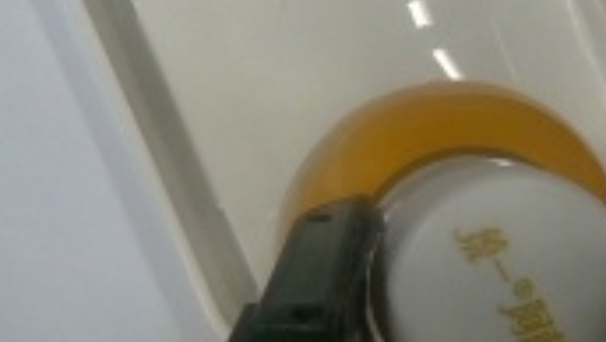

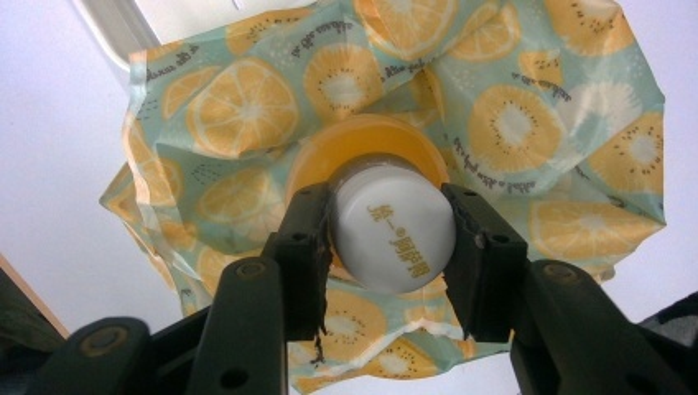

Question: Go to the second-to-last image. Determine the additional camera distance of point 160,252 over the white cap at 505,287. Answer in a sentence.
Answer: Point 160,252 sits 0.221 m further back.

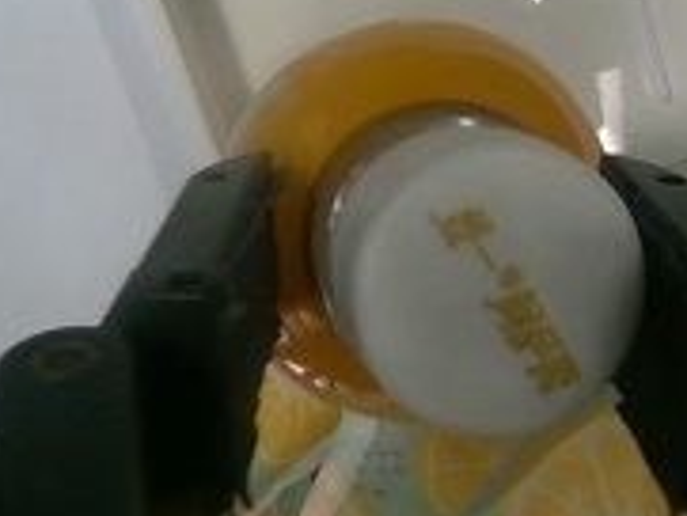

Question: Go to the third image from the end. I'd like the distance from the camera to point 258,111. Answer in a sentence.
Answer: I'd say 0.312 m.

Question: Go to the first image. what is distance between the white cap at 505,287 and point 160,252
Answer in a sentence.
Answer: I get 0.236 m.

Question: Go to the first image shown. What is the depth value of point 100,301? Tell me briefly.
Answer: 0.308 m.

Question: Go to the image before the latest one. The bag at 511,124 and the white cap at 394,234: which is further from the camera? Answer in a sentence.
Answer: The bag sits farther back.

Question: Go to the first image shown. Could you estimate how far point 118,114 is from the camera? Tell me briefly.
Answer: 0.312 m.

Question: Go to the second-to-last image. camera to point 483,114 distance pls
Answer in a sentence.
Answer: The depth is 0.188 m.

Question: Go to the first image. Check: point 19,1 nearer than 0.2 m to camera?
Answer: No.

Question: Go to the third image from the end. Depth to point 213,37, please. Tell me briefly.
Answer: About 0.313 m from the camera.

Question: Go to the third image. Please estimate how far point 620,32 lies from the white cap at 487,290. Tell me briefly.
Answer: About 0.190 m, straight-line.

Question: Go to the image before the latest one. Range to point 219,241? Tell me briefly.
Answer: Approximately 0.228 m.

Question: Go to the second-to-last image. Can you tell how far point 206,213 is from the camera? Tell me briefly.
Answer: 0.223 m from the camera.

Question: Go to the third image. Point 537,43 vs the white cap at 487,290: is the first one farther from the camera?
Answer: Yes.

